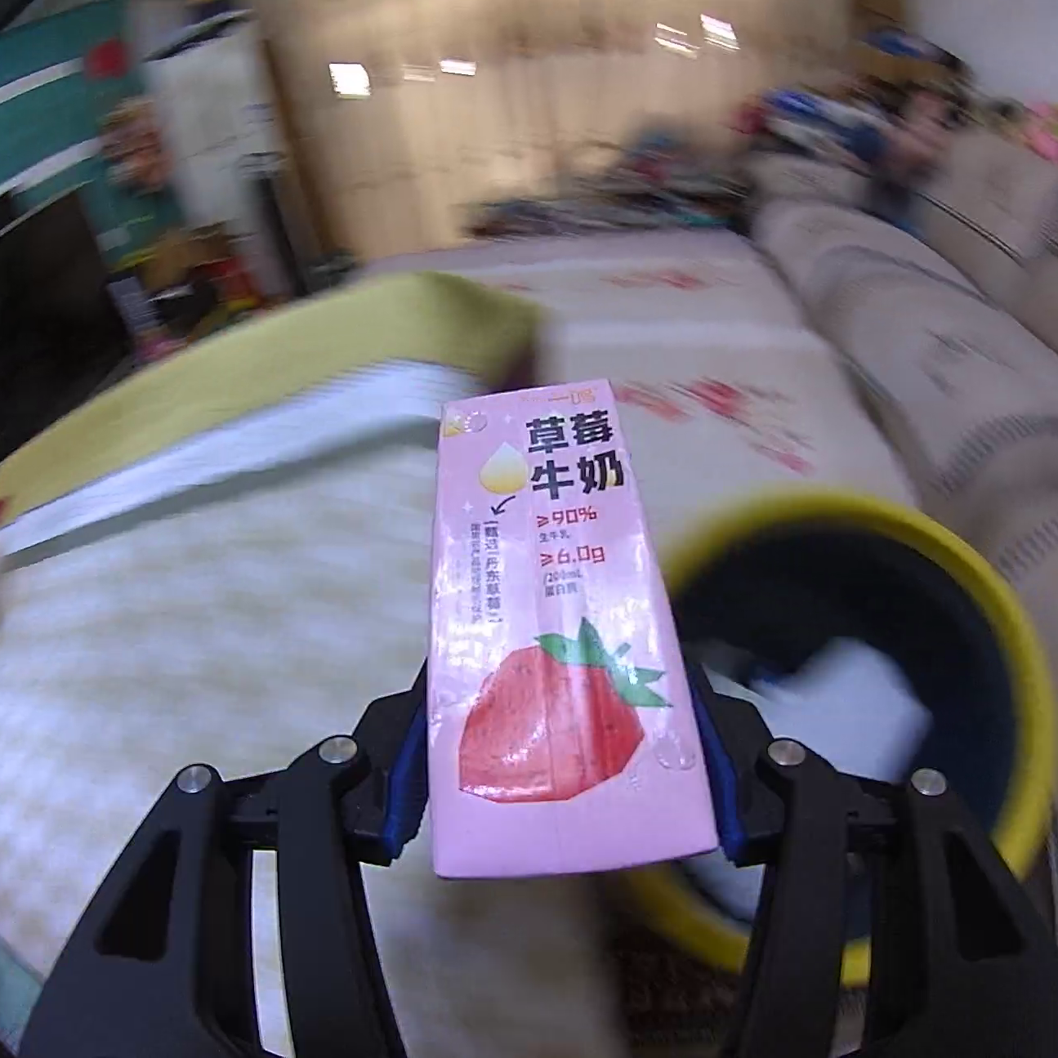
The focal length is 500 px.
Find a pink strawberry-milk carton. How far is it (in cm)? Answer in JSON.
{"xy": [564, 731], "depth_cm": 8.0}
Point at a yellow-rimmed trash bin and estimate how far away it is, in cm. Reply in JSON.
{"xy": [786, 573], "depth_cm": 26.0}
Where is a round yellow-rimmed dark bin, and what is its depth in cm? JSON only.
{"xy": [845, 510], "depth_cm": 23.8}
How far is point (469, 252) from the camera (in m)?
2.031
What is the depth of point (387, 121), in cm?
182.5
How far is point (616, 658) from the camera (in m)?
0.086
